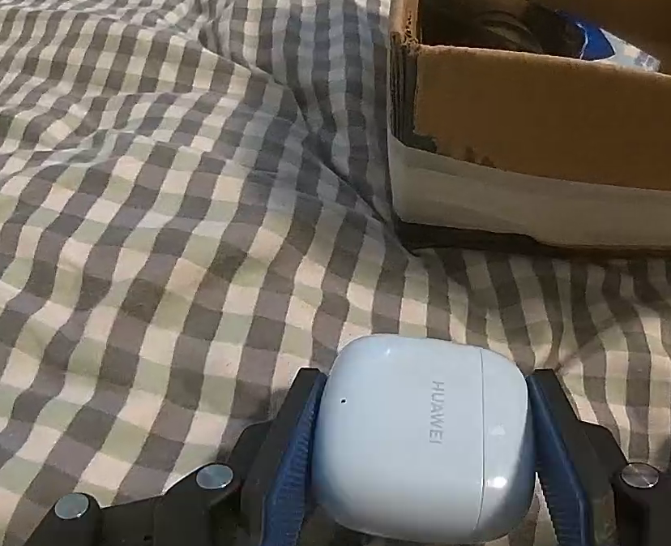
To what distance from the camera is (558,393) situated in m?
0.10

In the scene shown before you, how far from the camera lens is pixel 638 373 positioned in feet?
0.52

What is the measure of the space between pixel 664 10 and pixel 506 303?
239 mm

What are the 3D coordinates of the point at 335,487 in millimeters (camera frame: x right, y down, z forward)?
(-1, 42, 91)

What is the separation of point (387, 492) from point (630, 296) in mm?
160

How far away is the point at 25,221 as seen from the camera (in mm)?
140

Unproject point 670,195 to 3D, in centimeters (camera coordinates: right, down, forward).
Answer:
(11.8, -2.8, 14.7)

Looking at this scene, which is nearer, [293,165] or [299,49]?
[293,165]

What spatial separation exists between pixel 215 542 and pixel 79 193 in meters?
0.13

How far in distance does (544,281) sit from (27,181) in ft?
0.67

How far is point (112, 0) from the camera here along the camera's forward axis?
0.27 meters

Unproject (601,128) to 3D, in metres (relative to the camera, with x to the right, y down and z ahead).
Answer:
(0.078, -0.043, 0.128)

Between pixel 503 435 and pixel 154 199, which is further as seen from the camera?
pixel 154 199

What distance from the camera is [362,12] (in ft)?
0.92

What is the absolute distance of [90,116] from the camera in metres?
0.21

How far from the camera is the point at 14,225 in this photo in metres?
0.14

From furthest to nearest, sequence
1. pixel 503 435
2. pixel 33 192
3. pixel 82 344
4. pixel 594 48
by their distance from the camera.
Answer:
1. pixel 594 48
2. pixel 33 192
3. pixel 82 344
4. pixel 503 435

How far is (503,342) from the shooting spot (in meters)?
0.18

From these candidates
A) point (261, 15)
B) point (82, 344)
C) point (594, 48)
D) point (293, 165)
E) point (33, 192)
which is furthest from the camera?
point (261, 15)

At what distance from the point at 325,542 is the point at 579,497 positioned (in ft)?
0.22

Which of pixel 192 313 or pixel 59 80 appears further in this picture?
pixel 59 80

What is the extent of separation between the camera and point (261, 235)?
0.16m

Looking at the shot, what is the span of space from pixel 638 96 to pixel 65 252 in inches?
6.91
